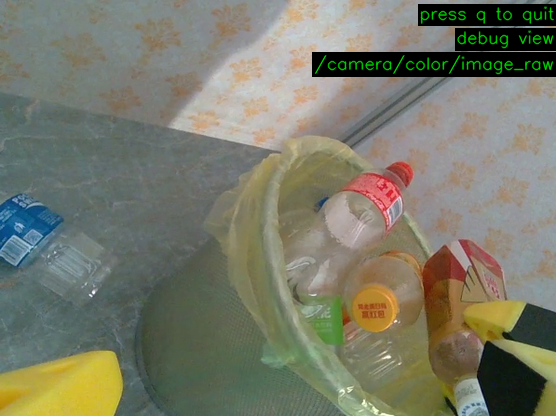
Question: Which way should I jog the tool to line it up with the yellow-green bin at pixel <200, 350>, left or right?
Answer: left

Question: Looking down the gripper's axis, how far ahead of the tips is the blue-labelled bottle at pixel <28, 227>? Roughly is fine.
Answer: 239 mm

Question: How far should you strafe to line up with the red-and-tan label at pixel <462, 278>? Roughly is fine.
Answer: 138 mm right

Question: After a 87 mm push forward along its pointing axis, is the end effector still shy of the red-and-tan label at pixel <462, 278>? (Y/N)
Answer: Y

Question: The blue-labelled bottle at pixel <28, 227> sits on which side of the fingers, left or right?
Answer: left

